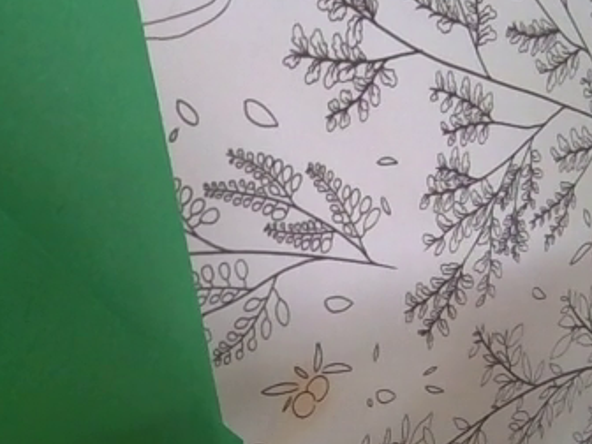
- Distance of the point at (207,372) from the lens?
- 106 millimetres
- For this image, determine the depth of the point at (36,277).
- 81 millimetres
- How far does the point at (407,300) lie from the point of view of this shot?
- 135 millimetres
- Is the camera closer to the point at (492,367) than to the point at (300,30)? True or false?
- false
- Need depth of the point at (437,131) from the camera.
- 136 millimetres
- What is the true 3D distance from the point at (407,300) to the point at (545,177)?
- 48 millimetres
